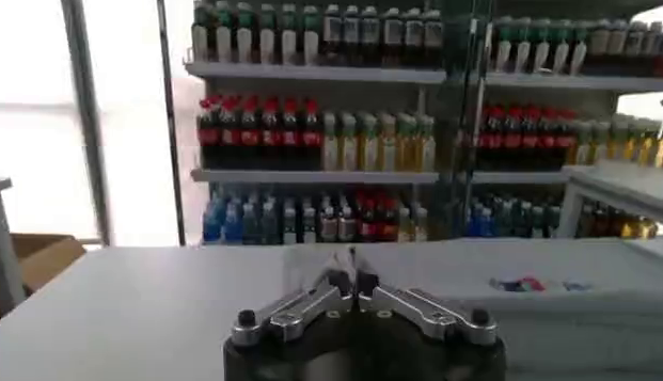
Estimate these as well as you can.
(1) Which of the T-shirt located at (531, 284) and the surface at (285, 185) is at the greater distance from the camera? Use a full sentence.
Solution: Of the T-shirt located at (531, 284) and the surface at (285, 185), the more remote from the camera is the surface at (285, 185).
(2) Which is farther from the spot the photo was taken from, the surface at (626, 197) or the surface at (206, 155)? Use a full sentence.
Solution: Depth comparison of the surface at (626, 197) and the surface at (206, 155): the farther is the surface at (206, 155).
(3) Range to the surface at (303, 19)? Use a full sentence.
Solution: In camera coordinates, the surface at (303, 19) has a depth of 1.19 meters.
